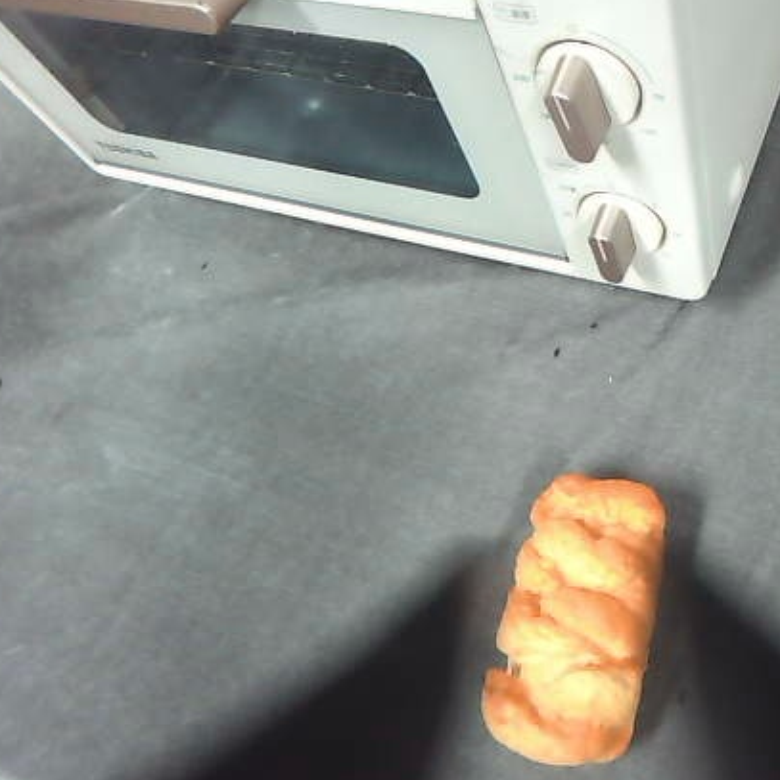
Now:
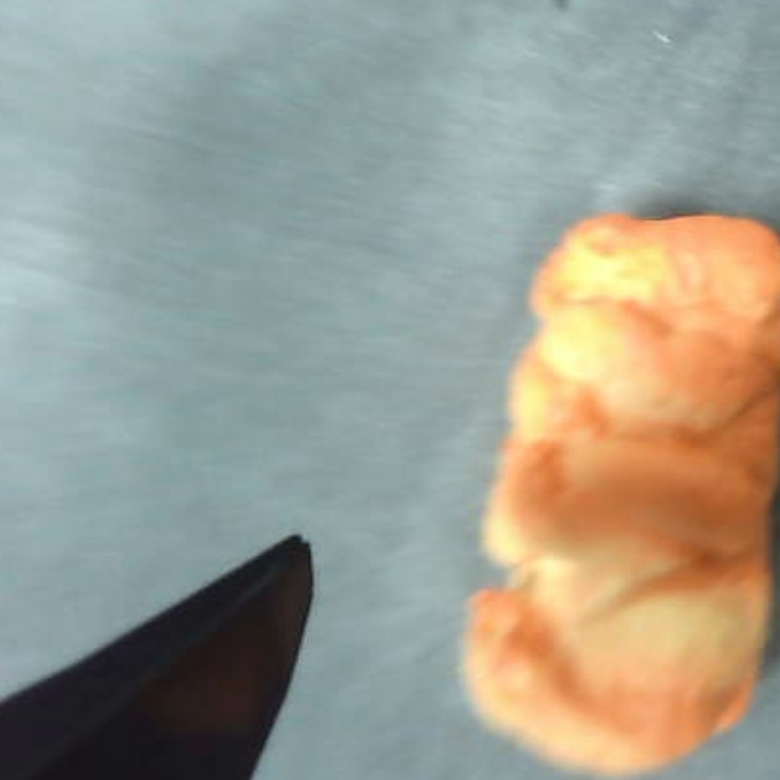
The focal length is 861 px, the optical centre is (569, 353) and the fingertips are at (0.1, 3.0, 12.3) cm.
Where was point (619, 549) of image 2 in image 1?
[564, 647]
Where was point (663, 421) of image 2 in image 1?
[592, 582]
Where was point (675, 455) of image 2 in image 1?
[597, 599]
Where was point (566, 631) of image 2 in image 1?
[535, 691]
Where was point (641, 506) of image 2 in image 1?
[577, 626]
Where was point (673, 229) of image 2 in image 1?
[605, 485]
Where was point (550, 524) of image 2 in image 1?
[529, 633]
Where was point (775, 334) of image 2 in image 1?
[651, 544]
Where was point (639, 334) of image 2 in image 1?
[583, 536]
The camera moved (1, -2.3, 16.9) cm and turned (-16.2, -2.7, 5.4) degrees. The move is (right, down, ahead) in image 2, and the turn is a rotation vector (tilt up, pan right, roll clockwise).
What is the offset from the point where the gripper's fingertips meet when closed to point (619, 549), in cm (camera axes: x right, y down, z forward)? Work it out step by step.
In image 1: (564, 647)
Lens distortion: small
Corrected for the turn = (564, 647) rotated by (16.2, 2.7, -5.4) degrees = (619, 391)
Parallax in y = 391 - 549 = -158 px
Pixels from centre = 391 - 353 = 38 px
Depth = (focal length · move down - pixels from centre · move ahead) / parallax = (861 · (-2.3) - 38 · 16.9) / (-158) = (-1980.3 - 642.2) / (-158) = -2622.5 / (-158) = 16.6 cm
Right of the camera = (x - centre x) · depth / focal length = (619 - 569) · 16.6 / 861 = 1.0 cm
Down from the camera = (y - centre y) · depth / focal length = (549 - 353) · 16.6 / 861 = 3.8 cm
From the fingertips = (right, down, depth) - fingertips = (1.0, 3.8, 16.6) - (0.1, 3.0, 12.3) = (0.9, 0.8, 4.3) cm
Between the fingers? no
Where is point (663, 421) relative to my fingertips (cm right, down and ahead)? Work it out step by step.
In image 1: (592, 582)
Lens distortion: small
Corrected for the turn = (592, 582) rotated by (16.2, 2.7, -5.4) degrees = (641, 329)
Parallax in y = 329 - 421 = -92 px
Pixels from centre = 329 - 353 = -24 px
Depth = (focal length · move down - pixels from centre · move ahead) / parallax = (861 · (-2.3) - (-24) · 16.9) / (-92) = (-1980.3 - (-405.6)) / (-92) = -1574.7 / (-92) = 17.1 cm
Right of the camera = (x - centre x) · depth / focal length = (663 - 569) · 17.1 / 861 = 1.9 cm
Down from the camera = (y - centre y) · depth / focal length = (421 - 353) · 17.1 / 861 = 1.4 cm
From the fingertips = (right, down, depth) - fingertips = (1.9, 1.4, 17.1) - (0.1, 3.0, 12.3) = (1.8, -1.6, 4.8) cm
Between the fingers? no
